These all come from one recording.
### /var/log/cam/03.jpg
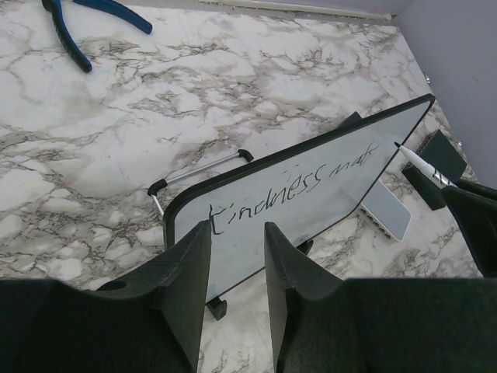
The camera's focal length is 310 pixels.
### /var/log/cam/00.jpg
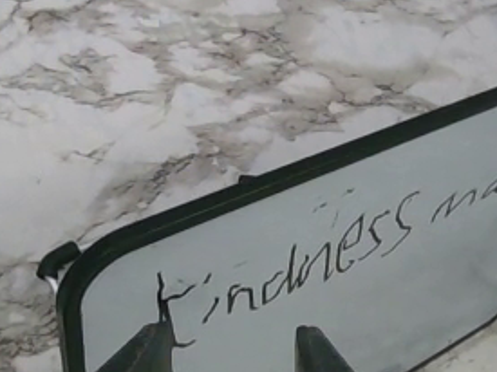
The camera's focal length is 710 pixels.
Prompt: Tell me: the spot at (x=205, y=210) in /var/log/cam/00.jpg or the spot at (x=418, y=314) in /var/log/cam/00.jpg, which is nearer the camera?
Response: The spot at (x=205, y=210) in /var/log/cam/00.jpg

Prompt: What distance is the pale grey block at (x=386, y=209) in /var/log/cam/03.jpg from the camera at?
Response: ~499 mm

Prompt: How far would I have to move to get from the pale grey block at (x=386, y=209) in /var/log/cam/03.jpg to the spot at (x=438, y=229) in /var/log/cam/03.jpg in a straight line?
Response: ~158 mm

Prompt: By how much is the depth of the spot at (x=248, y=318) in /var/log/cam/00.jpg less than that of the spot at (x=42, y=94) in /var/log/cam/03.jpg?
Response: 98 mm

